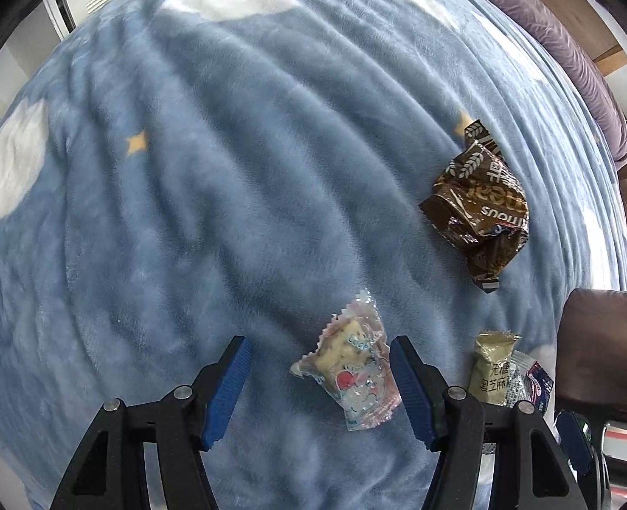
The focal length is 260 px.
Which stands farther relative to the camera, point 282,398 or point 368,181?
point 368,181

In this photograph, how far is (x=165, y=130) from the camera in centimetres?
21.0

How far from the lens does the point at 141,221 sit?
0.199 metres

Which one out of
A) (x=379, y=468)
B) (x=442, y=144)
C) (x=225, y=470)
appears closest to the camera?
(x=225, y=470)

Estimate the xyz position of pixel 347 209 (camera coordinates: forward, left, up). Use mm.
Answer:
(234, -30, 41)

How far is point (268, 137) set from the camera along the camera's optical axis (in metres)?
0.228

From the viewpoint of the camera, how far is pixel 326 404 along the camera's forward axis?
0.689ft

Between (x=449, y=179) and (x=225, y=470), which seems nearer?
(x=225, y=470)

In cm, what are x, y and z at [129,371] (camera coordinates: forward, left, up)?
(17.8, 17.1, -10.4)

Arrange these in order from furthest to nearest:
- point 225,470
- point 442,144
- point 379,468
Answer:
point 442,144 > point 379,468 > point 225,470

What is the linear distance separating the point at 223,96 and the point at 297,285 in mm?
209

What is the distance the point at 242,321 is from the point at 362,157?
7.47 inches

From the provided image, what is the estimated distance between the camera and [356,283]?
0.742ft

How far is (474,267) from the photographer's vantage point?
9.11 inches

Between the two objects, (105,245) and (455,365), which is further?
(455,365)

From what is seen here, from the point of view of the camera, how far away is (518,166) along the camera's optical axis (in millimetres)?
296

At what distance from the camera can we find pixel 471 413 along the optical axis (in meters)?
0.058

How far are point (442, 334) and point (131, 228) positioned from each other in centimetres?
32.1

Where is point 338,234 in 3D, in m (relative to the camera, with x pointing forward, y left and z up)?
(0.229, -0.022, 0.018)

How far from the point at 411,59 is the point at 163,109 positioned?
0.331 metres

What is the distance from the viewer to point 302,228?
0.224 meters

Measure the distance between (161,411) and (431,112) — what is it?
0.372m

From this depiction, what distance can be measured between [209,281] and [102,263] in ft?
0.368
